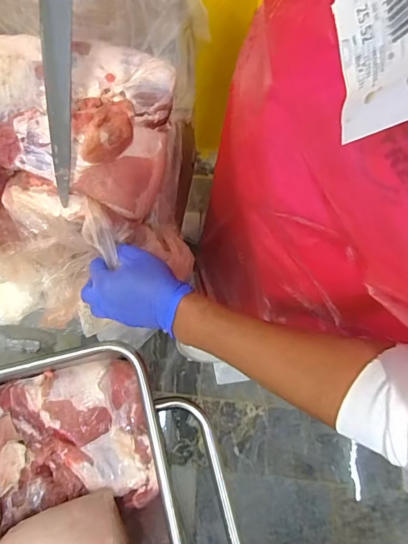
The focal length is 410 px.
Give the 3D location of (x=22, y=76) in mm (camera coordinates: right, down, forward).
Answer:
(-234, -249, 495)

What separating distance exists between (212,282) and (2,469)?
21.83 inches

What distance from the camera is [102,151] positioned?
466 millimetres

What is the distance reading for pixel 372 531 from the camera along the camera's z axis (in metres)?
1.29

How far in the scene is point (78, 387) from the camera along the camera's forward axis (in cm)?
75.0

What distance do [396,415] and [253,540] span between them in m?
1.08

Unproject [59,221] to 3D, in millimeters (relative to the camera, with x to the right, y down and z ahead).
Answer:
(-170, -59, 457)

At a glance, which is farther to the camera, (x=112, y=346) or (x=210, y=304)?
(x=112, y=346)

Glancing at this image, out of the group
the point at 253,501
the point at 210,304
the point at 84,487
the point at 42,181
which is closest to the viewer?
the point at 210,304

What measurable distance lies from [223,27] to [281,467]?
119.9 cm

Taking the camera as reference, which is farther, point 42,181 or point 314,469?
point 314,469

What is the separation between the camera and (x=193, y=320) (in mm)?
425

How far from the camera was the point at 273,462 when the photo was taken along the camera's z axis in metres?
1.28

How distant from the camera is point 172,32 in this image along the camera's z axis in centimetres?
71.5

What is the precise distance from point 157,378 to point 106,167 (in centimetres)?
96.0

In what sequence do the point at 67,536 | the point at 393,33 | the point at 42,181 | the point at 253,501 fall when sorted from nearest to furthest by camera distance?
the point at 393,33, the point at 42,181, the point at 67,536, the point at 253,501

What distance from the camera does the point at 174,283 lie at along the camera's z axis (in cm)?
44.1

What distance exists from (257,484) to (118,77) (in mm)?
1160

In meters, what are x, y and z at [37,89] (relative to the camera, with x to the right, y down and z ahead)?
(-0.213, -0.230, 0.493)

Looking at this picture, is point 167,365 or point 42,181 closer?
point 42,181

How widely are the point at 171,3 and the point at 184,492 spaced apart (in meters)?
1.23

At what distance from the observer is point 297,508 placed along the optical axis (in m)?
1.26

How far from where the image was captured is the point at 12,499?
658mm
